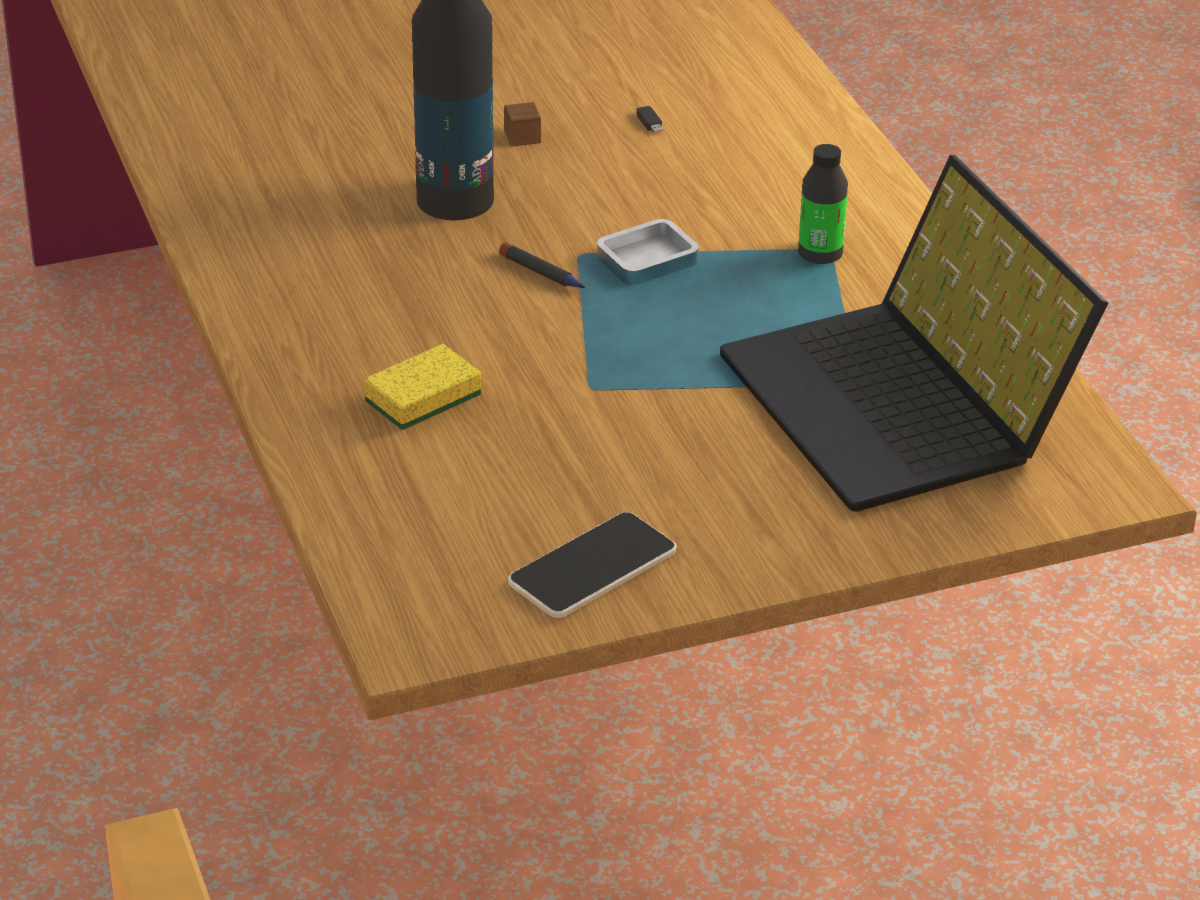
1. Length of the straight line joining the phone at (x=591, y=564) and the tray at (x=647, y=251), in centimeters? Just the number.
56
2. The tray at (x=647, y=251) closer than 500 cm to the lens?
yes
3. Which sits further from the lens, the plug at (x=649, y=119) or the point at (x=979, y=436)?
plug at (x=649, y=119)
4. Camera-to-laptop at (x=932, y=356) range, in centimeters? Just the number.
319
